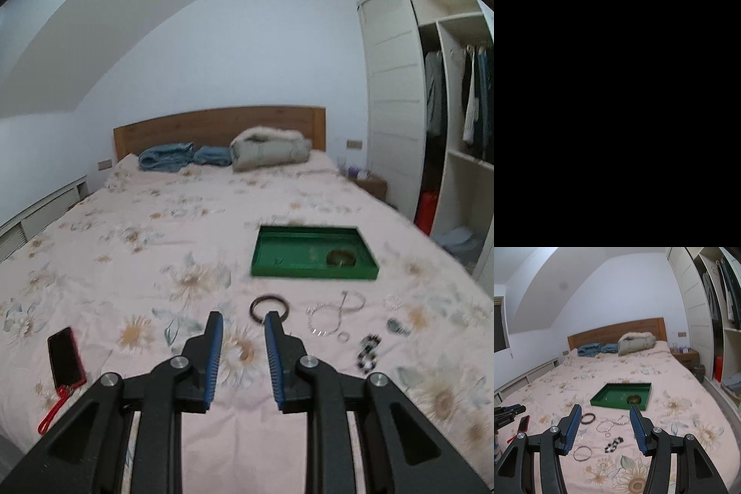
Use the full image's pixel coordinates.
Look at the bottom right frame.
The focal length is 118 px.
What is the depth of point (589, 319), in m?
2.033
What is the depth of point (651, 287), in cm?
149.3
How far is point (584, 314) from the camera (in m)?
2.016
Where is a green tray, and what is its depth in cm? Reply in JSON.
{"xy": [647, 399], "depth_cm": 51.9}
